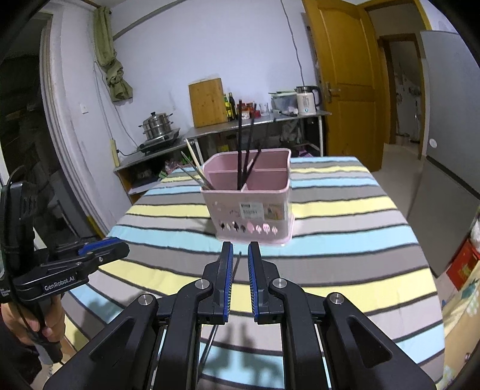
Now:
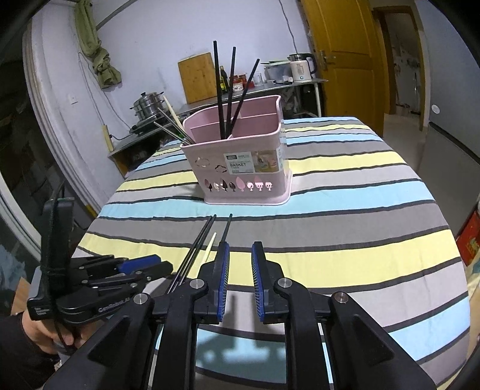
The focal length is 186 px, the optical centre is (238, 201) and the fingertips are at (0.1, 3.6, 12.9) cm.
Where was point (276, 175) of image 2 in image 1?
[281, 223]
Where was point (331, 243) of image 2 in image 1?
[322, 281]
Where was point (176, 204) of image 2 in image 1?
[189, 237]
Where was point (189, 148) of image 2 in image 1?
[208, 193]
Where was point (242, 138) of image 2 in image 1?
[257, 192]
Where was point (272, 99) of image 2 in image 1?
[283, 153]
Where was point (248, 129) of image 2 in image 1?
[261, 181]
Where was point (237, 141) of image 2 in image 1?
[252, 194]
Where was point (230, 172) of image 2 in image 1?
[243, 217]
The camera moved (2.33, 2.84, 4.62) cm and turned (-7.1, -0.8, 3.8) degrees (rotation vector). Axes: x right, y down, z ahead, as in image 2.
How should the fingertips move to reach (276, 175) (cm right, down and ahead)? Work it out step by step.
In image 1: (281, 223)
Lens distortion: small
Corrected for the turn = (281, 223) rotated by (7.1, 0.8, -3.8) degrees = (284, 197)
Disparity in y = 197 - 175 = 22 px
Pixels from centre = 197 - 201 = -4 px
Depth = (focal length * move down - pixels from centre * move ahead) / disparity = (186 * 2.84 - (-4) * 4.62) / 22 = (528.24 - (-18.48)) / 22 = 546.72 / 22 = 24.9 cm
Right of the camera = (x - centre x) * depth / focal length = (276 - 238) * 24.9 / 186 = 5.1 cm
Down from the camera = (y - centre y) * depth / focal length = (175 - 201) * 24.9 / 186 = -3.5 cm
Offset = (right, down, depth) - fingertips = (5.1, -3.5, 24.9) - (0.1, 3.6, 12.9) = (5.0, -7.1, 12.0) cm
Between the fingers? no
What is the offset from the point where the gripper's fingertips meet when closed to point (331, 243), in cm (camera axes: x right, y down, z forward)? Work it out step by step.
In image 1: (322, 281)
Lens distortion: too large to triangulate
Estimated depth ~ 19.3 cm
Right of the camera ~ 10.8 cm
Down from the camera ~ 4.9 cm
Offset = (right, down, depth) - fingertips = (10.8, 4.9, 19.3) - (0.1, 3.6, 12.9) = (10.7, 1.3, 6.4) cm
Between the fingers? no
